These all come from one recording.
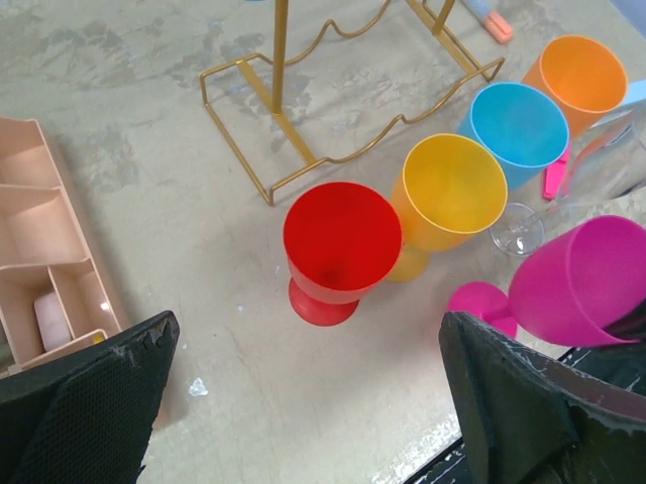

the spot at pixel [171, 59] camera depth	53.1 centimeters.
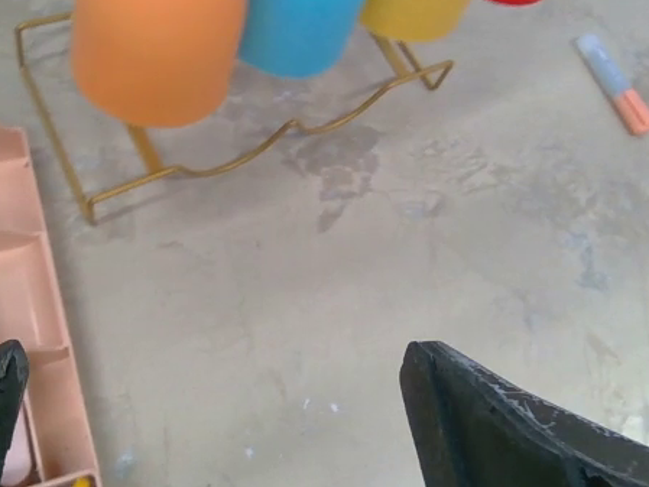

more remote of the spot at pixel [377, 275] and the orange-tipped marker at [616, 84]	The orange-tipped marker at [616, 84].
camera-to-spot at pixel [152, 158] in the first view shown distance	48.7 centimeters.
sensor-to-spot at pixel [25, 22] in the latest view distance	49.8 centimeters.
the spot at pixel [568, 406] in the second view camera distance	51.9 centimeters.
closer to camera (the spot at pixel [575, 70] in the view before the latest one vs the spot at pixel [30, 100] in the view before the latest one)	The spot at pixel [575, 70] in the view before the latest one.
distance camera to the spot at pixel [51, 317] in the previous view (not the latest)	37.5 centimeters.
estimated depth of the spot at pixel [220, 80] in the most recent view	29.9 centimeters.
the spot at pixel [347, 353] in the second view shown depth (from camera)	47.9 centimeters.
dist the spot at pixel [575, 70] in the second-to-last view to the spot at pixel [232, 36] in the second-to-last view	39.6 centimeters.
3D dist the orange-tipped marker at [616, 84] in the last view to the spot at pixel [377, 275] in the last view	34.4 centimeters.
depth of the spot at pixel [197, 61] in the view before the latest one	53.4 centimeters.
